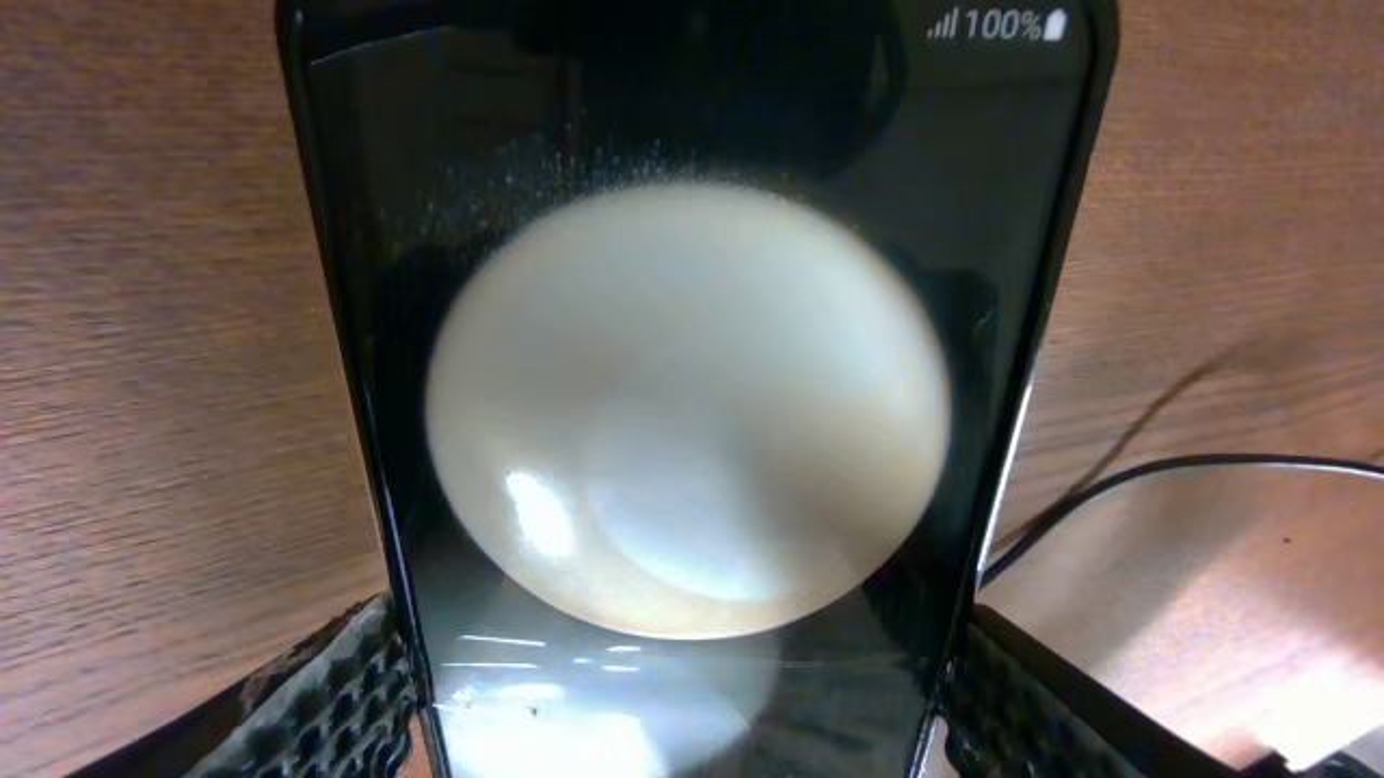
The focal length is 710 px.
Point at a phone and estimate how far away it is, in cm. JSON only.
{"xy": [900, 111], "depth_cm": 6.3}
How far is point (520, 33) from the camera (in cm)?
6.0
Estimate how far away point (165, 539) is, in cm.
13.4
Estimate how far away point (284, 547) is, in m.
0.144
